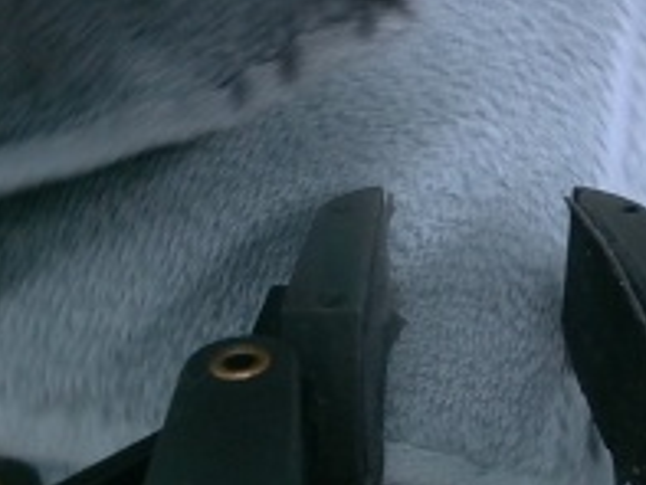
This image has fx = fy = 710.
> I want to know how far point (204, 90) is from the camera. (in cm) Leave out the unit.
12.0
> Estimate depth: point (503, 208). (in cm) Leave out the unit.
12.0
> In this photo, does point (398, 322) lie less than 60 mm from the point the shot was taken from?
no
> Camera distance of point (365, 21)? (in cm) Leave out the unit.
13.4
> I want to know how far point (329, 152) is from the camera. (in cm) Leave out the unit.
12.1
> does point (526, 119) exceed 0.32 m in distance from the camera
no
